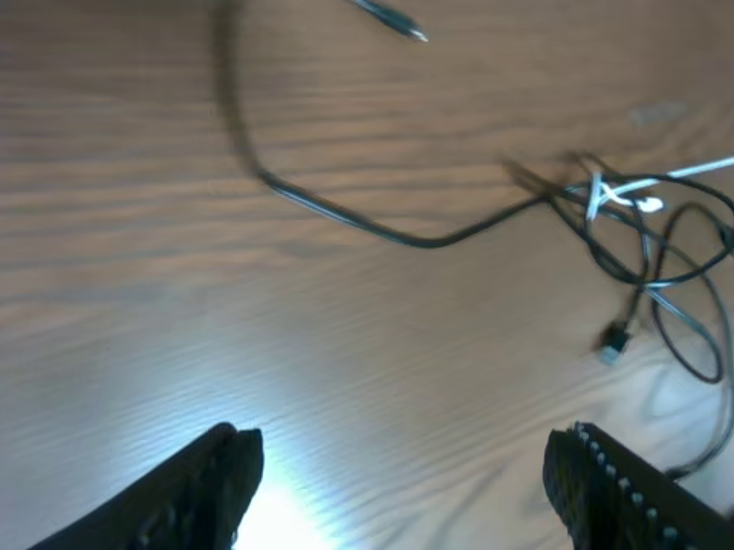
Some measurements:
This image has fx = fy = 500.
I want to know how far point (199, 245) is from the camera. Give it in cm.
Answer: 26.2cm
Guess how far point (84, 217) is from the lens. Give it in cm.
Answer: 24.1cm
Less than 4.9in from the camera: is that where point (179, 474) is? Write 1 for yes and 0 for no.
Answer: 1
